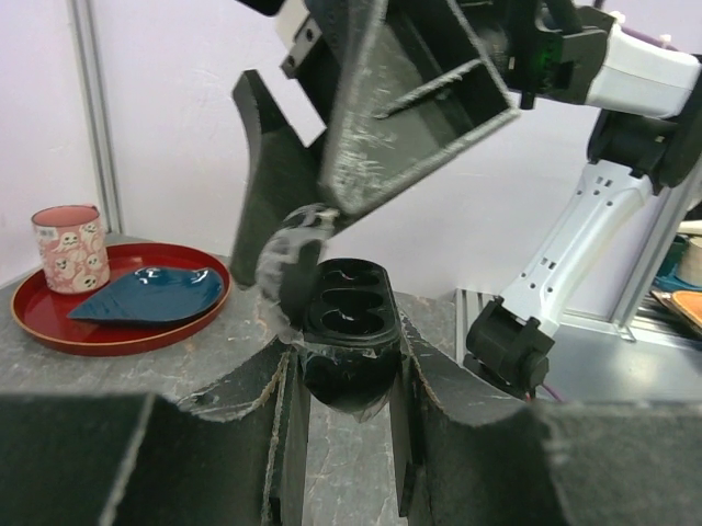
the spot at [117, 369] depth (from camera):
53.8 cm.
the spot at [382, 231] depth (from camera):
80.1 cm.
the spot at [472, 68] depth (from camera):
15.0 cm.
the spot at [349, 430] depth (from camera):
7.9 cm.
the spot at [314, 220] depth (from camera):
12.1 cm.
the spot at [468, 116] depth (from camera):
15.9 cm.
depth to the spot at [614, 282]:
75.3 cm.
straight-line distance the spot at [382, 231] to the spot at [472, 68]:
65.1 cm.
